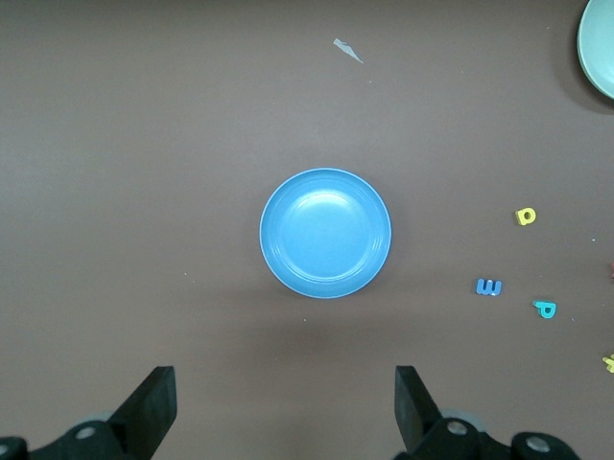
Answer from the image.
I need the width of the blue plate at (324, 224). roughly 0.197 metres
